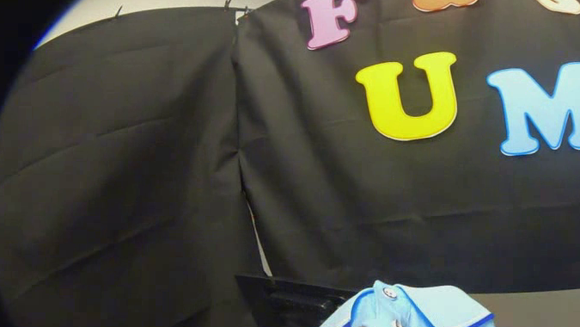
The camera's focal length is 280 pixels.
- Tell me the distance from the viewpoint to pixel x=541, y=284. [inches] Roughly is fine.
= 21
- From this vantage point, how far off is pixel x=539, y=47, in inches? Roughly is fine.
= 21
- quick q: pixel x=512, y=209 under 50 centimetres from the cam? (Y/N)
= N
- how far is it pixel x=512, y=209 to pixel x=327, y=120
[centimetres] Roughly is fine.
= 68
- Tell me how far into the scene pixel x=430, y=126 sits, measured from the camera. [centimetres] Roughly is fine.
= 78
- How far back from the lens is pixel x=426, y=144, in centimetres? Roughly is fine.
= 78
